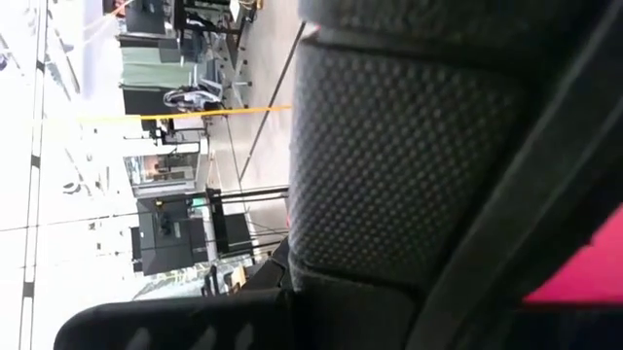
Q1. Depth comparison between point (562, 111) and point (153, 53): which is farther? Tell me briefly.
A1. Point (153, 53).

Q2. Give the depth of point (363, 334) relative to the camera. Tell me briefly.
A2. About 6.3 cm.

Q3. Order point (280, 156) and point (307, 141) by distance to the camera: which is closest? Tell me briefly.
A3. That would be point (307, 141).

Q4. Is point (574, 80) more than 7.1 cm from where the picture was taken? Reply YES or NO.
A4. NO

